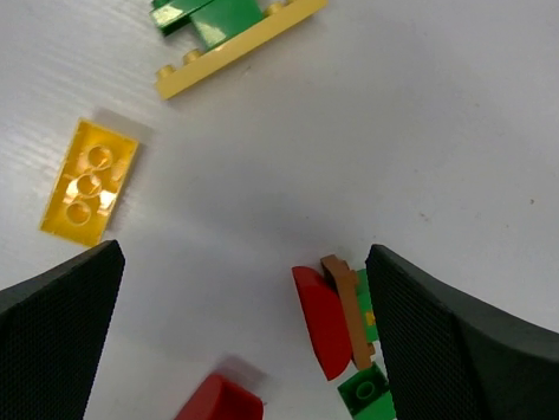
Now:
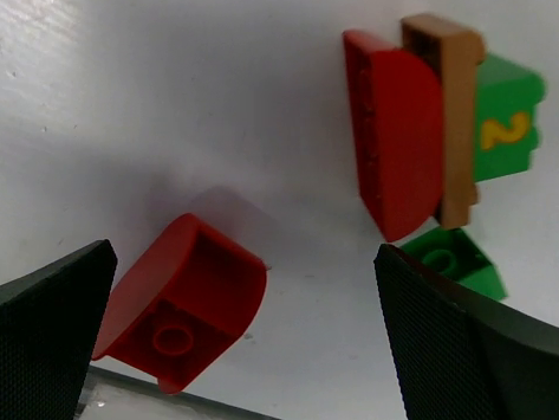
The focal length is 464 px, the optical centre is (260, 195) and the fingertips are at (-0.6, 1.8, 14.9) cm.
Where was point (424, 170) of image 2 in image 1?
[340, 339]
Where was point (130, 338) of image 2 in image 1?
out of view
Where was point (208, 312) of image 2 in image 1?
out of view
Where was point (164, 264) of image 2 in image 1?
[205, 404]
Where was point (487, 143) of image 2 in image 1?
[370, 322]
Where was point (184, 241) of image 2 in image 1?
[215, 390]
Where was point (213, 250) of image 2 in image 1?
[232, 393]
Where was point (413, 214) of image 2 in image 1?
[340, 363]
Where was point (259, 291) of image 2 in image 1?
[259, 417]
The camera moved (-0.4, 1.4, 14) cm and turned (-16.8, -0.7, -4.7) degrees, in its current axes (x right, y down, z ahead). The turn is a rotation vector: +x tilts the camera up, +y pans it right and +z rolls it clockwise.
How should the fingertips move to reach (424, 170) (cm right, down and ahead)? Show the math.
Same point in image 1: (340, 339)
Lens distortion: small
Corrected for the turn = (340, 339) rotated by (16.8, 0.7, 4.7) degrees = (336, 205)
Disparity in x = 336 − 424 = -88 px
Pixels from centre = 336 − 260 = 76 px
Depth = (focal length × move right − pixels from centre × move ahead) / disparity = (464 × (-0.4) − 76 × 14) / (-88) = (-185.6 − 1064) / (-88) = -1249.6 / (-88) = 14.2 cm
Right of the camera = (x − centre x) × depth / focal length = (424 − 260) × 14.2 / 464 = 5.0 cm
Down from the camera = (y − centre y) × depth / focal length = (170 − 195) × 14.2 / 464 = -0.8 cm
From the fingertips = (right, down, depth) − fingertips = (5.0, -0.8, 14.2) − (-0.6, 1.8, 14.9) = (5.6, -2.6, -0.7) cm
Between the fingers? no
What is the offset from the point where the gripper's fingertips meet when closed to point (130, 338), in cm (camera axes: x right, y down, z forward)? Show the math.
Same point in image 1: out of view, so can't triangulate
Estimated depth ≈ 14.9 cm
Right of the camera = (x − centre x) × depth / focal length = (130 − 260) × 14.9 / 464 = -4.2 cm
Down from the camera = (y − centre y) × depth / focal length = (338 − 195) × 14.9 / 464 = 4.6 cm
From the fingertips = (right, down, depth) − fingertips = (-4.2, 4.6, 14.9) − (-0.6, 1.8, 14.9) = (-3.6, 2.8, 0.0) cm
Between the fingers? maybe
